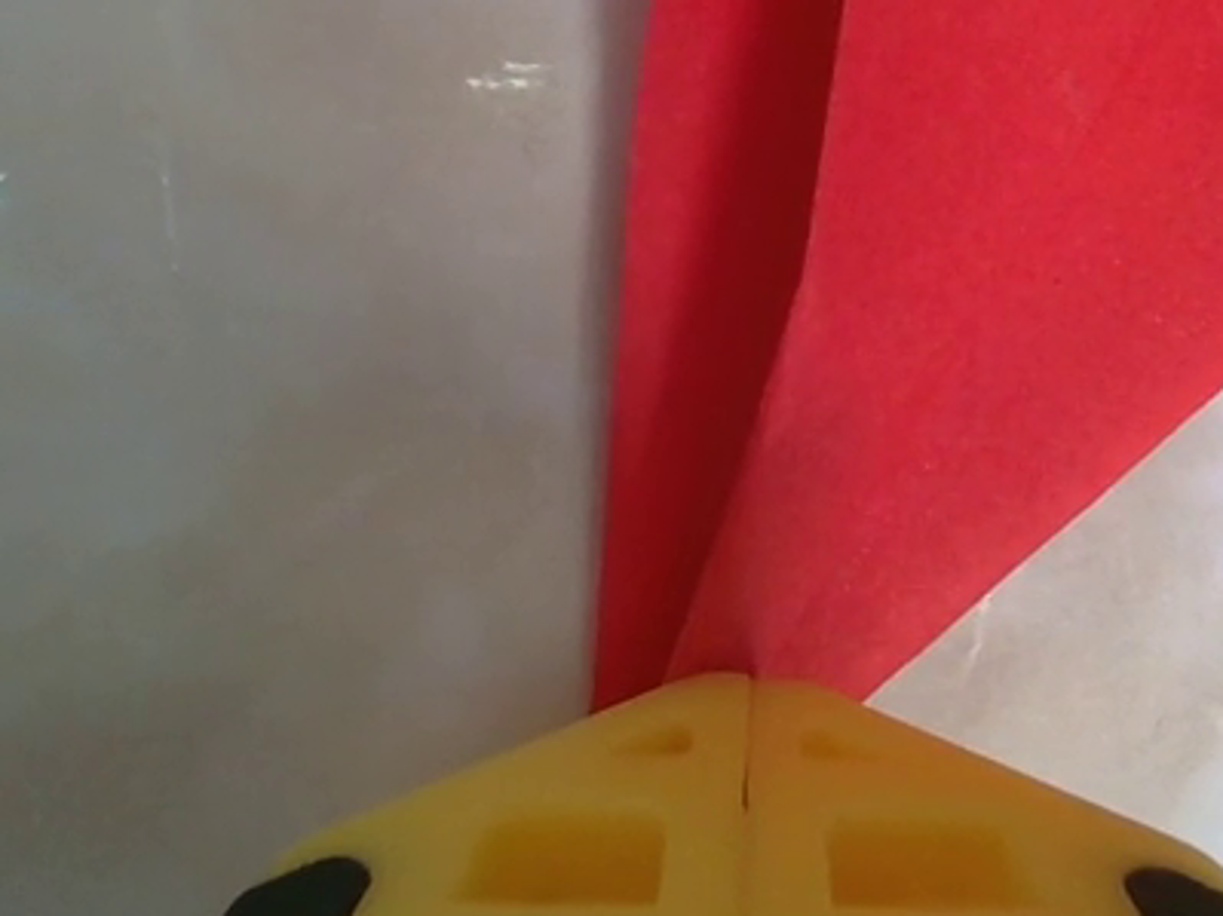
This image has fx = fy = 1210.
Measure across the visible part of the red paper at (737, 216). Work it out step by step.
True span ~ 1.4 cm
Edge pixels: (628, 200), (804, 227)
Span in the image = sqrt((804 - 628)**2 + (227 - 200)**2) = 178 px
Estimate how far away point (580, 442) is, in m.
0.088
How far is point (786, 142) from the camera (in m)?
0.089
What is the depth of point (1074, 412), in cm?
10.3
